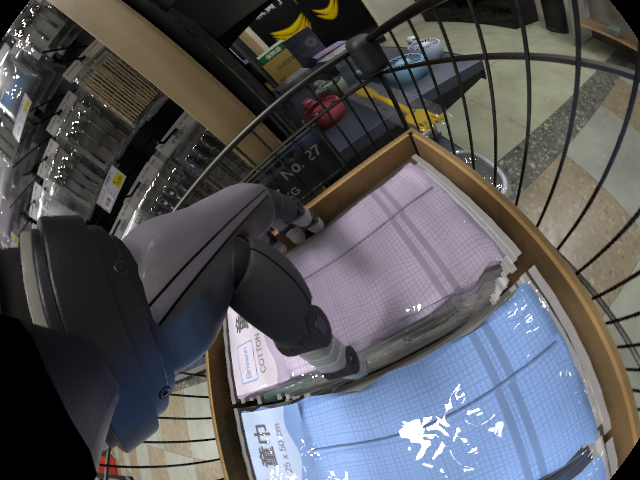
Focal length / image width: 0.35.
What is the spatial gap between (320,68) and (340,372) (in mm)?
247

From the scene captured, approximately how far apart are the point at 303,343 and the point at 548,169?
3.213 ft

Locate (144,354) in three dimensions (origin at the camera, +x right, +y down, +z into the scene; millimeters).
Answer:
(-36, 23, 32)

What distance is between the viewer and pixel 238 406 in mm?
181

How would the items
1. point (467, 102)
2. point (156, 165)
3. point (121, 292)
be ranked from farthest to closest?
point (467, 102) → point (156, 165) → point (121, 292)

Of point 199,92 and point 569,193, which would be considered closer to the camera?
point 199,92

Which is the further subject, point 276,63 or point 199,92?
point 276,63

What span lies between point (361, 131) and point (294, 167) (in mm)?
147

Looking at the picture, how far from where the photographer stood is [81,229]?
0.029 m

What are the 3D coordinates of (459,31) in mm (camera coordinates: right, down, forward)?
(1357, -2028, 1224)

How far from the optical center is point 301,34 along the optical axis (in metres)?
0.644

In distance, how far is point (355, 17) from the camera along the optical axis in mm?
1669

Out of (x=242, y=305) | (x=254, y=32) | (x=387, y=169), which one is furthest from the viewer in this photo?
(x=254, y=32)

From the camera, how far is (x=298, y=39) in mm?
661

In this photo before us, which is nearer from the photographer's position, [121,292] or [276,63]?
[121,292]

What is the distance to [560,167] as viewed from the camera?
0.069m

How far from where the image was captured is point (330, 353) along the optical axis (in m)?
0.098

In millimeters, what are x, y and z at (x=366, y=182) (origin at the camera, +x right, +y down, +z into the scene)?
(43, -54, 204)

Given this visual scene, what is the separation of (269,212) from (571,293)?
0.167 m

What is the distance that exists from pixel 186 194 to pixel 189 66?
0.481ft

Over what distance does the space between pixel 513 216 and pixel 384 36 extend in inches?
122.56

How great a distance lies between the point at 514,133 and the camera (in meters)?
0.630

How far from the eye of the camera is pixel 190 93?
17.8cm
